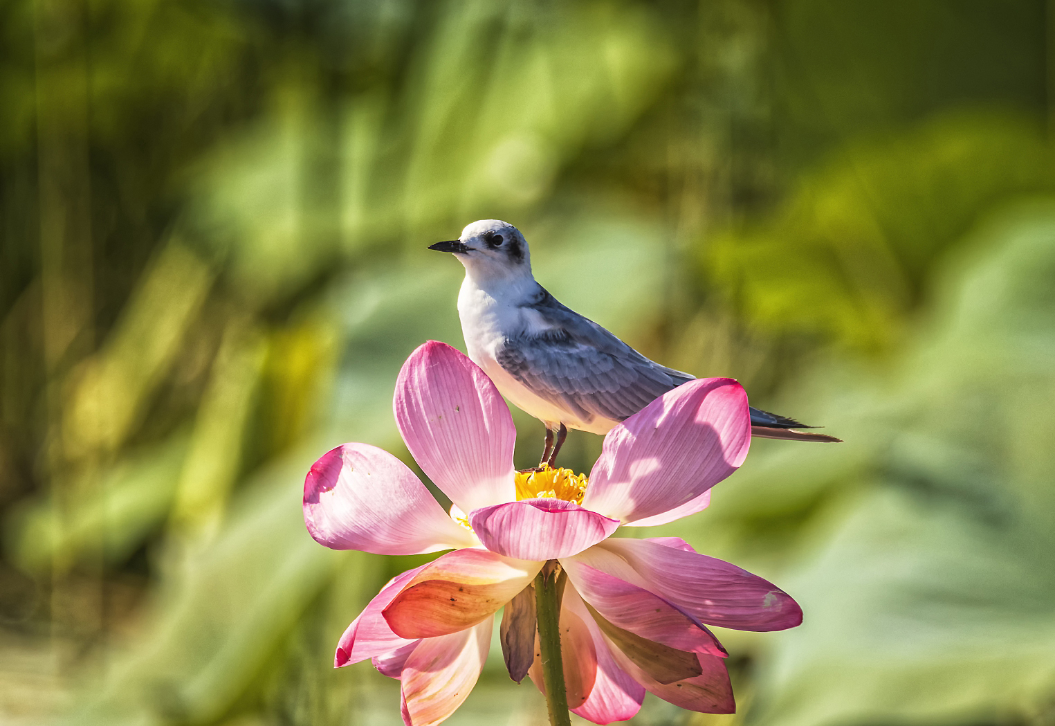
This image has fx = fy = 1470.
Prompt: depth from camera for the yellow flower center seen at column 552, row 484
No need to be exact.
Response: 79 centimetres.

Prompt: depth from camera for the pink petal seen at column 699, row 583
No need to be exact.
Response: 69 centimetres.

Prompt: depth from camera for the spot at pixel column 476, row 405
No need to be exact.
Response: 69 centimetres.

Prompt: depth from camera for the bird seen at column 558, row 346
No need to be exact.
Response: 79 centimetres.

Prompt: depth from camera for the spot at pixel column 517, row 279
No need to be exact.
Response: 78 centimetres.

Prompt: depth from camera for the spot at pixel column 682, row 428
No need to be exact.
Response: 67 centimetres.

